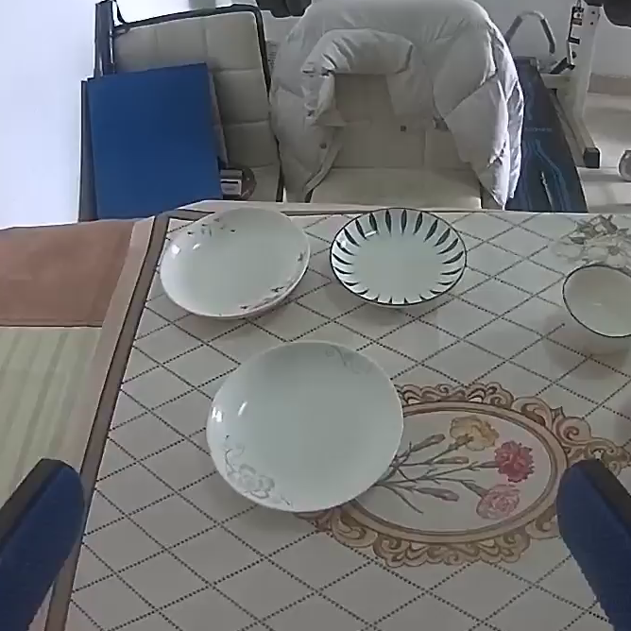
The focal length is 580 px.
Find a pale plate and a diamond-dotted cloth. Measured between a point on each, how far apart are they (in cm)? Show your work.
Pale plate: at (305, 425), depth ≈ 60.0 cm
Diamond-dotted cloth: at (211, 604), depth ≈ 47.6 cm
Difference across the image ≈ 17.1 cm
Depth difference = 60.0 - 47.6 = 12.4 cm
Distance = √(difference across the image² + depth difference²) = √(17.1² + 12.4²) = 21.1 cm
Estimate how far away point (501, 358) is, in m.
0.63
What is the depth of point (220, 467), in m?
0.56
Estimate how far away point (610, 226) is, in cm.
75.6
